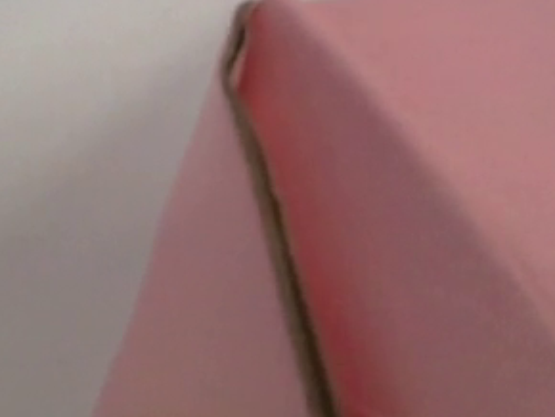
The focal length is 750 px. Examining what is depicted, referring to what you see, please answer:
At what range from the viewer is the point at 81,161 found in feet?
0.512

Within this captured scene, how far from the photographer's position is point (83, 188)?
15.3 centimetres

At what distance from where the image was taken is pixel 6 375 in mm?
129

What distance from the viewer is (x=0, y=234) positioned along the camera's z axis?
5.59 inches

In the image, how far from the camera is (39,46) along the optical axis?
6.62 inches

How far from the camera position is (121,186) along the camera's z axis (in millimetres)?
156

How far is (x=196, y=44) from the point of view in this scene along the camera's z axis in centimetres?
18.4

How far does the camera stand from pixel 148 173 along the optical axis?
0.160 meters
